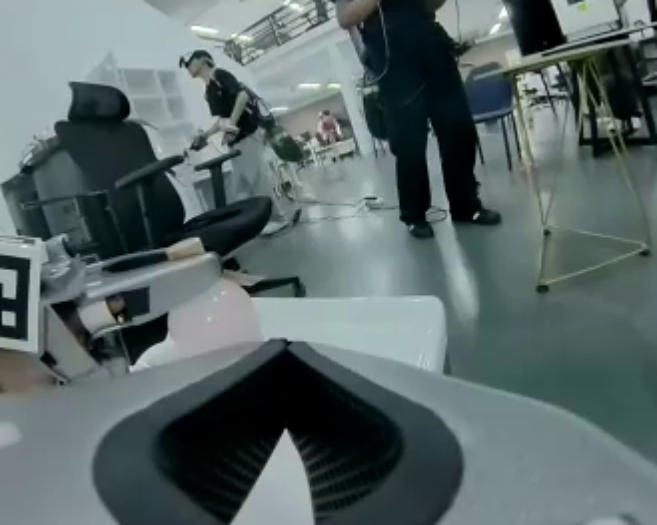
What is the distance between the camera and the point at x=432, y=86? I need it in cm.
117.1
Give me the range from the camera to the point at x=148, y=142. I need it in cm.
119.7
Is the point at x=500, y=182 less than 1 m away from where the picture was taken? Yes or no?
no
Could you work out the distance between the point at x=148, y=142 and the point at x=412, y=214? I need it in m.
1.365
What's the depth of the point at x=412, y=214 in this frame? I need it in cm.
153.0
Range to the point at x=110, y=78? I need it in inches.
70.8
